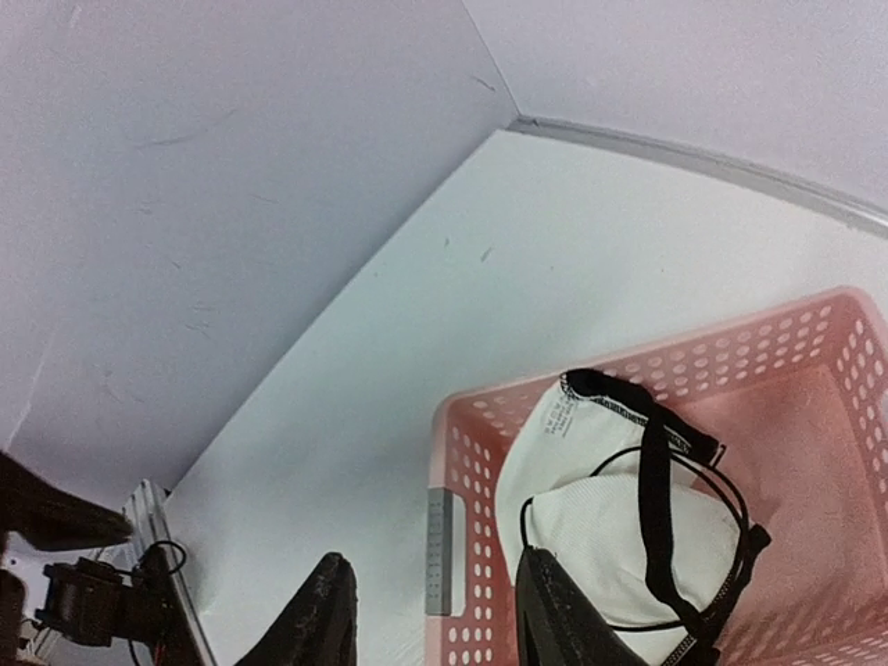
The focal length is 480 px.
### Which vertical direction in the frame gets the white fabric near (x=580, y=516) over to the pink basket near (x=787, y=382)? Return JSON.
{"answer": "up"}

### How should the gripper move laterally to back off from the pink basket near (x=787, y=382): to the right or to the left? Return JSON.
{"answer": "left"}

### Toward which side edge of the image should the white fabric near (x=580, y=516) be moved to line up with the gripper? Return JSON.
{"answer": "left"}

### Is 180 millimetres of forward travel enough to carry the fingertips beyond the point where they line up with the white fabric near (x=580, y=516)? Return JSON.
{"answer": true}

